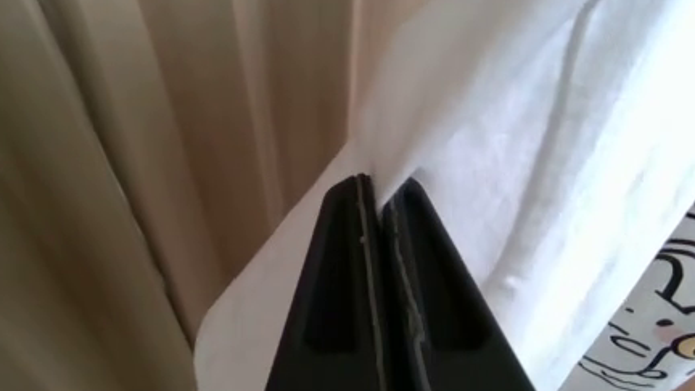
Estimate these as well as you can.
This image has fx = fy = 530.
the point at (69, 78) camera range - 554 mm
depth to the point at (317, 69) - 856 mm
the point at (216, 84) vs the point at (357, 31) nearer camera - The point at (216, 84)
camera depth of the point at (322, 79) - 875 mm
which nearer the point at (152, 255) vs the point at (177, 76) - The point at (177, 76)
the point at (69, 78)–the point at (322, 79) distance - 414 mm
